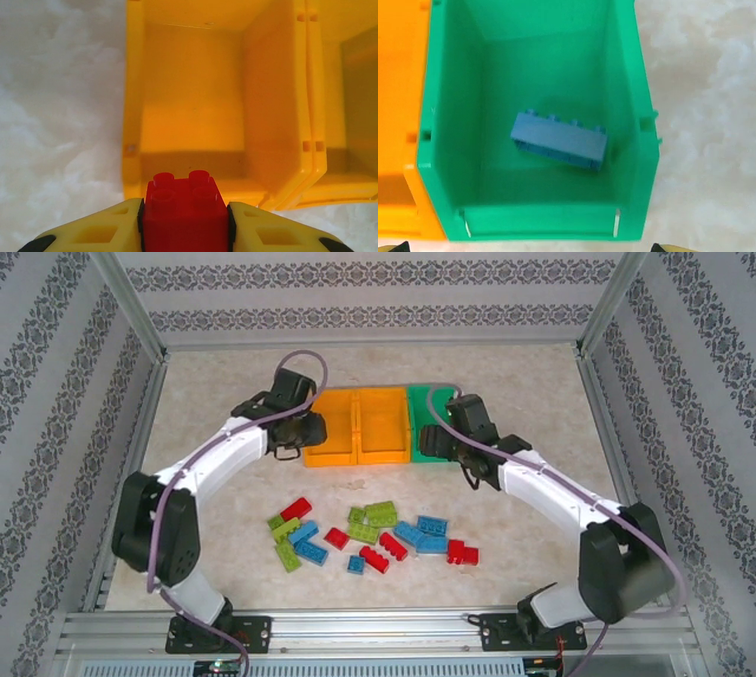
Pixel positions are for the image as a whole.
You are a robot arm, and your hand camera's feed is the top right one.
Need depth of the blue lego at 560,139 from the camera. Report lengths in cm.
19.4 cm
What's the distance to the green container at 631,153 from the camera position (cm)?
15.5 cm
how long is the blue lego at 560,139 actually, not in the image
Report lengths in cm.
6.3 cm
